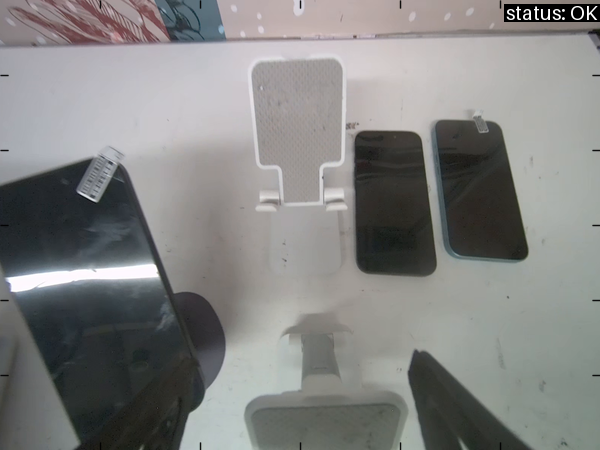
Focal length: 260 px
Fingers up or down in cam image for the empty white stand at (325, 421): down
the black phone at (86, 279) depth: 13.8 cm
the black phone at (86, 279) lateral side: left
